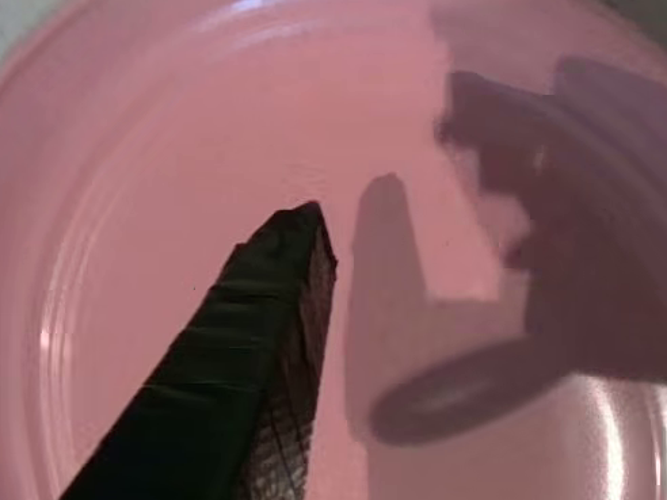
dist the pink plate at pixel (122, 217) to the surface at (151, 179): 1.2 centimeters
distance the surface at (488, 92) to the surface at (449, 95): 0.9 centimeters
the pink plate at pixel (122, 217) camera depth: 21.5 centimeters
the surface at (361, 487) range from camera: 19.7 centimeters
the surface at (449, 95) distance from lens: 17.1 centimeters
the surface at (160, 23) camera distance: 19.4 centimeters
